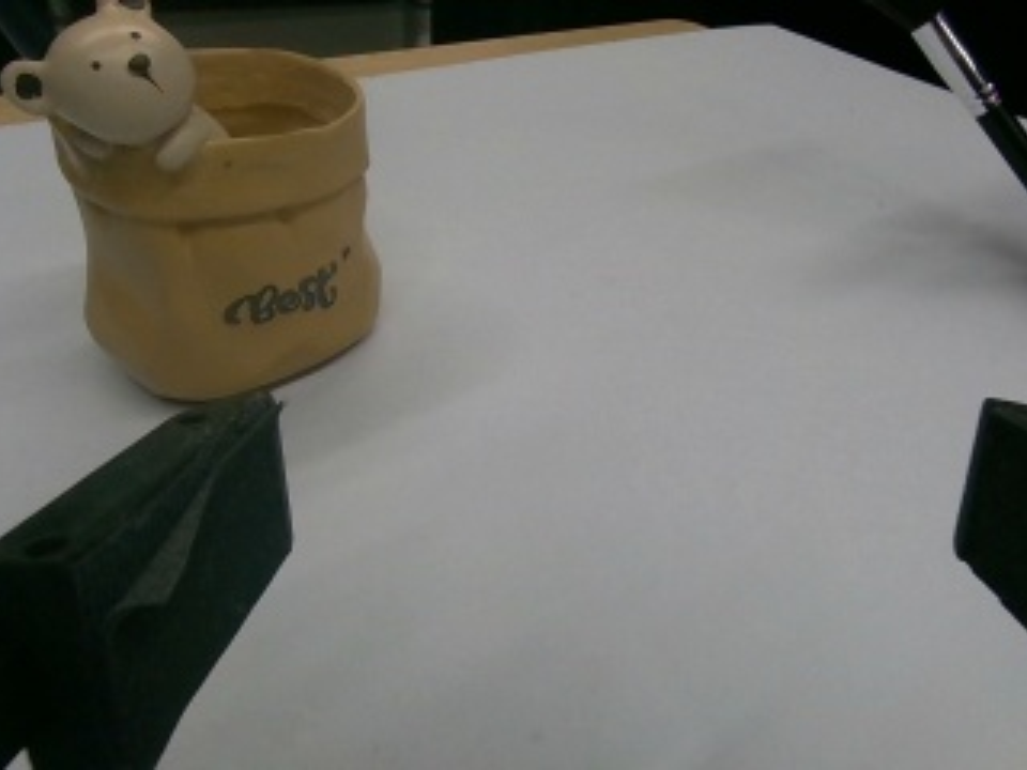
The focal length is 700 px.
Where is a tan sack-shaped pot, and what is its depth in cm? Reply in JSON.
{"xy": [232, 261], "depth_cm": 17.7}
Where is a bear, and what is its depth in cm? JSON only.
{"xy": [113, 78], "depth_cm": 13.9}
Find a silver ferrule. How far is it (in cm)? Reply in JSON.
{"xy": [951, 59], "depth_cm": 28.8}
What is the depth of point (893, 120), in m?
0.465
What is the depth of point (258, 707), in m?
0.142
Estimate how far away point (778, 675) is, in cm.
16.1
